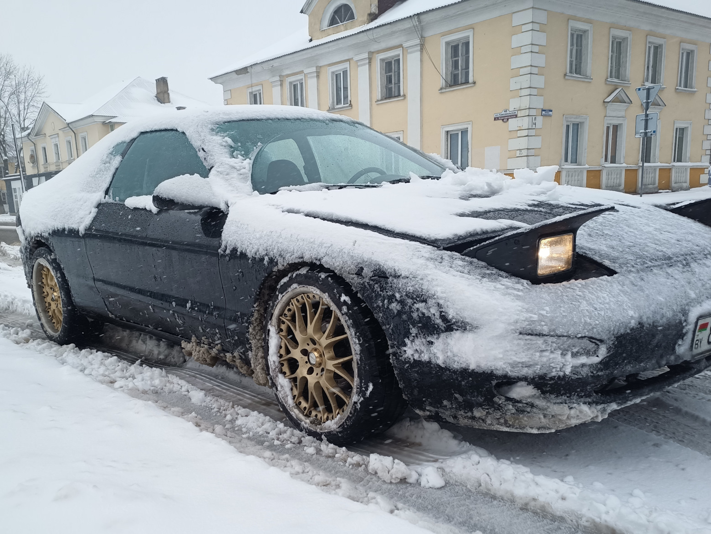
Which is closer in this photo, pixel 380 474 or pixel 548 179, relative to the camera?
pixel 380 474

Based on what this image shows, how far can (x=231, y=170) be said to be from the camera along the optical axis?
2654 millimetres

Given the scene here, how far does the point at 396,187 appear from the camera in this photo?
2.61 m

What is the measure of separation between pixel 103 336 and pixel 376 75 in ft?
59.0

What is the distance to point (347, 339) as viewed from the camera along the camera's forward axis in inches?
82.3

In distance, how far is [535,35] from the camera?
1642 cm

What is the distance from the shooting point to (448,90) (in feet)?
60.1

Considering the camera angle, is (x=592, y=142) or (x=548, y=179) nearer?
(x=548, y=179)

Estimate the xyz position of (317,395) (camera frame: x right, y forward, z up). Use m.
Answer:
(-0.15, 2.19, -0.50)

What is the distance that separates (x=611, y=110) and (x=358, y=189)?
19306 mm

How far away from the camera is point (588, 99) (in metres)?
18.5

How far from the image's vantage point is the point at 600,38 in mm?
18422

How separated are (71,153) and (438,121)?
30.9m

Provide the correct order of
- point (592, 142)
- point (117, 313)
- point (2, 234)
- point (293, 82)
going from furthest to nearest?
point (293, 82)
point (592, 142)
point (2, 234)
point (117, 313)

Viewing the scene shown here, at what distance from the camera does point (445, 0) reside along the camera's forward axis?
1761 cm

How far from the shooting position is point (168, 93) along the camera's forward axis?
128ft

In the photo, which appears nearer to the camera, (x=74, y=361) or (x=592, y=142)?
(x=74, y=361)

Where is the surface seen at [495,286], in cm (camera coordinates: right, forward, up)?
(44, 177, -6)

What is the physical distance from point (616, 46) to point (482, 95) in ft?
18.2

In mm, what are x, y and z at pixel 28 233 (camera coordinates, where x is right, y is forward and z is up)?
(-2344, 3922, 241)

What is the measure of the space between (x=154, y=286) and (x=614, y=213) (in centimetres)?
223

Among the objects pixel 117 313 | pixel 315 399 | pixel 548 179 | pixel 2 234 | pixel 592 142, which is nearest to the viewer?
pixel 315 399

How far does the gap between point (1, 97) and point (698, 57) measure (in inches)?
1734
